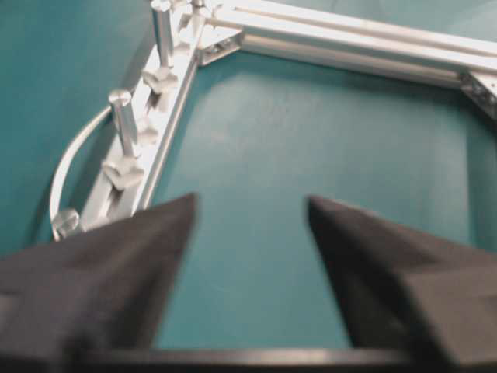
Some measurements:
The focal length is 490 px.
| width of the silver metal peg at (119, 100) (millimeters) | 11 |
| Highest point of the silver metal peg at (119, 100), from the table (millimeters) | 86 |
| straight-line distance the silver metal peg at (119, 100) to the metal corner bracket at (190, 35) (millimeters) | 133 |
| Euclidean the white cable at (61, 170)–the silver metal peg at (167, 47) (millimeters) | 113 |
